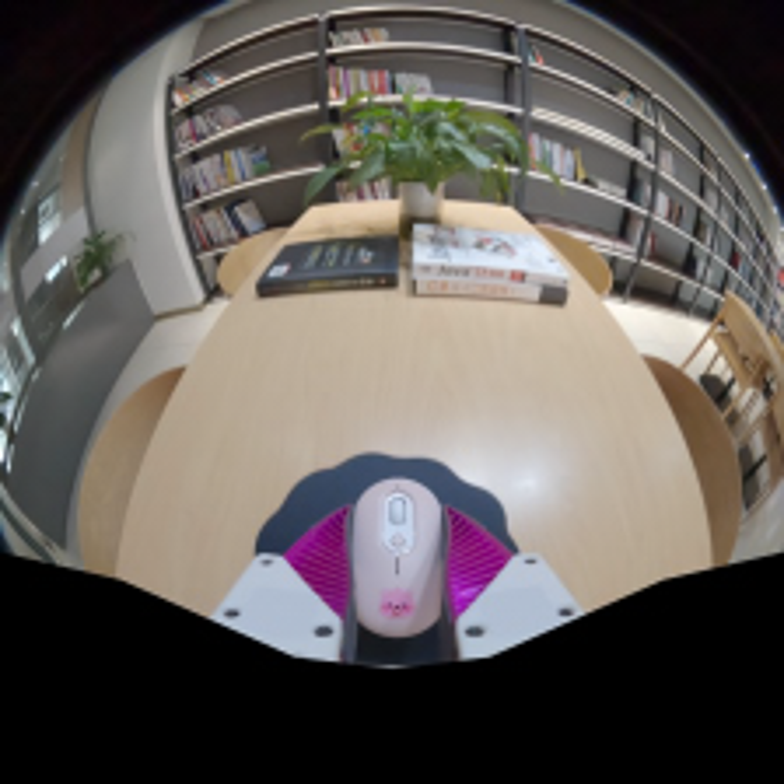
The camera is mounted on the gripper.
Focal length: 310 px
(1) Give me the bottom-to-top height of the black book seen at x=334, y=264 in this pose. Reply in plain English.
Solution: As it sits, the black book seen at x=334, y=264 is 32 mm tall.
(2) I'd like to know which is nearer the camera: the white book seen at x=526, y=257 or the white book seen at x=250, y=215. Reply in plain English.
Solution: In this photo, of the white book seen at x=526, y=257 and the white book seen at x=250, y=215, the one closer to the camera is the white book seen at x=526, y=257.
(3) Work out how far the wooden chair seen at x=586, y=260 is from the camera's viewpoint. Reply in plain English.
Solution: The distance from the camera to the wooden chair seen at x=586, y=260 is 704 mm.
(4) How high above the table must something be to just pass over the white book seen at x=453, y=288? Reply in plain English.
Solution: The top of the white book seen at x=453, y=288 is 24 mm above the table.
